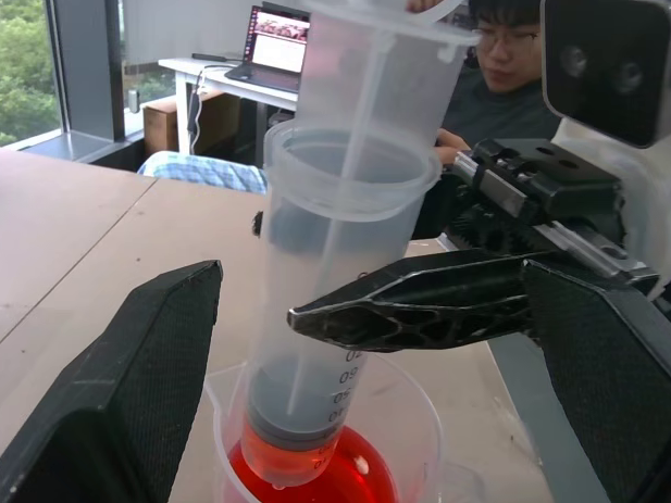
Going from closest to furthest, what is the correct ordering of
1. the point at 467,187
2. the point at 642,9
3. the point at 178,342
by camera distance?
1. the point at 178,342
2. the point at 642,9
3. the point at 467,187

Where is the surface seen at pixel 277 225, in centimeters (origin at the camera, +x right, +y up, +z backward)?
(-1.5, 0.7, -10.8)

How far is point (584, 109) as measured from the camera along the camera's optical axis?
123mm

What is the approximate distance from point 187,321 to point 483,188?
103mm

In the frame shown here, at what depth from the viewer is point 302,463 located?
5.67 inches

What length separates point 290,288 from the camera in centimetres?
11.2

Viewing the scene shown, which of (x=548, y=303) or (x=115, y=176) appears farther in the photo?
(x=115, y=176)

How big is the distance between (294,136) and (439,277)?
49mm

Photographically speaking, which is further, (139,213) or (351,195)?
(139,213)

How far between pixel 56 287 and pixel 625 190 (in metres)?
0.407

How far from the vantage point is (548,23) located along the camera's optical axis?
0.125 m

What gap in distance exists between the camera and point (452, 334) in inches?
4.30

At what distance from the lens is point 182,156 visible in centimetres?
102.6

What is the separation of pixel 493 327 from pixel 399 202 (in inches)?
1.72

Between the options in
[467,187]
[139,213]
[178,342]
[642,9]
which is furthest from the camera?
[139,213]

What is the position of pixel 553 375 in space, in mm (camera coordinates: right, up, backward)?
(45, -26, -88)

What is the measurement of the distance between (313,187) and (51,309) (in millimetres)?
339

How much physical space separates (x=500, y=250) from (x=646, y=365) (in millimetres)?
79

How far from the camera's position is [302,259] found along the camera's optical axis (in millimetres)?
106

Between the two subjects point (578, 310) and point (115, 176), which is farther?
point (115, 176)

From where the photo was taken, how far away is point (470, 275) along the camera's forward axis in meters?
0.108

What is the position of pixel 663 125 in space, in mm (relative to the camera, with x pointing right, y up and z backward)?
(79, 31, -103)

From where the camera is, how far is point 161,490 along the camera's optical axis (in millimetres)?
66
